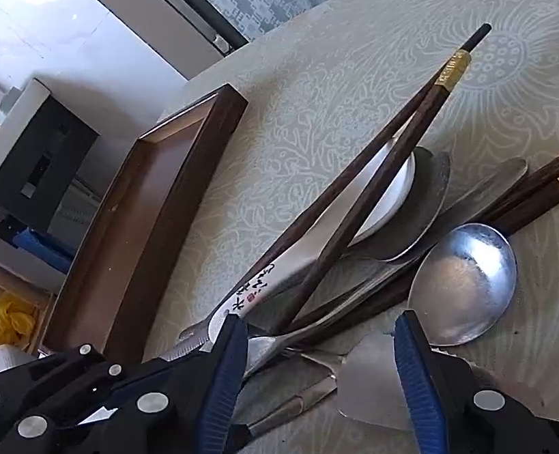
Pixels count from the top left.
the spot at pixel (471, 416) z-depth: 69 millimeters
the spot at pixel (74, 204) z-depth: 1239 millimeters
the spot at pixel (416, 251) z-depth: 160 millimeters
